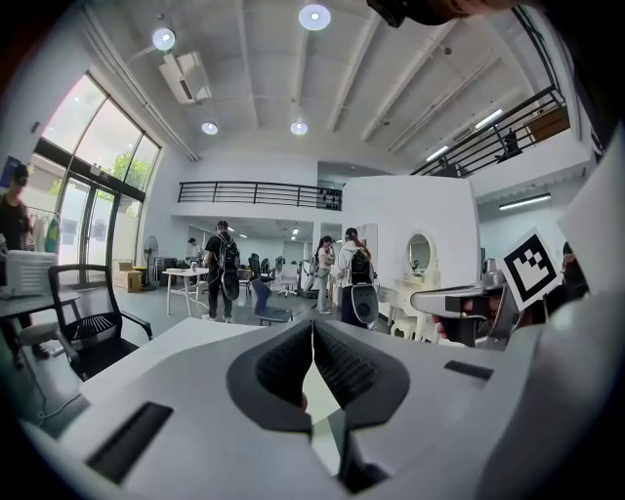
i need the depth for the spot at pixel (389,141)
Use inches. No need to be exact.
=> 230 inches.
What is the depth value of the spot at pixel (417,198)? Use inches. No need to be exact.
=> 85 inches.
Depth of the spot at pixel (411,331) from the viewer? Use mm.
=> 1503 millimetres.
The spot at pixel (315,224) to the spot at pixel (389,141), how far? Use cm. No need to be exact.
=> 564 centimetres.
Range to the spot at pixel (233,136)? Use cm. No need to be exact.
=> 528 centimetres.
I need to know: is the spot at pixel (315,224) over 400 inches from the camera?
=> No.
